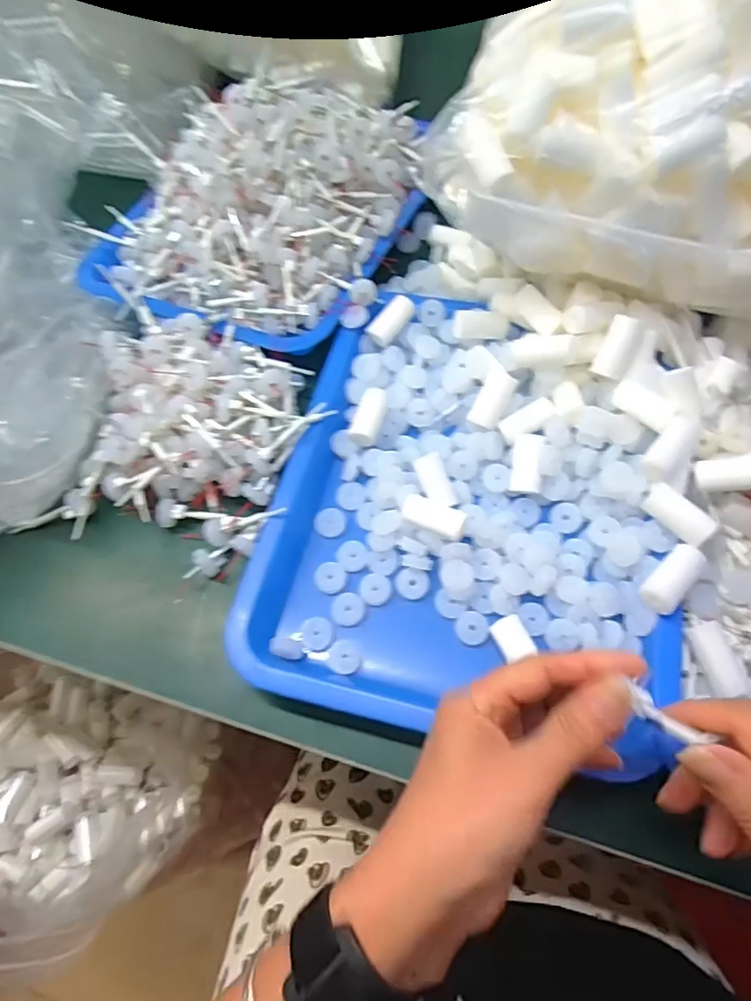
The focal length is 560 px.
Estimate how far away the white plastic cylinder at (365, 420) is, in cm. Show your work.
Edge pixels: (381, 388), (357, 444)
Physical span ~ 4.5 cm
Span in pixels = sqrt((381 - 357)**2 + (444 - 388)**2) = 61 px
Distance from the camera = focal length * physical span / span in pixels = 560 * 4.5 / 61 = 41.3 cm
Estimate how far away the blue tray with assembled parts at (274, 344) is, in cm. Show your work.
Edge pixels: (76, 273), (377, 271)
Physical span ~ 26.1 cm
Span in pixels = sqrt((377 - 76)**2 + (273 - 271)**2) = 301 px
Distance from the camera = focal length * physical span / span in pixels = 560 * 26.1 / 301 = 48.6 cm
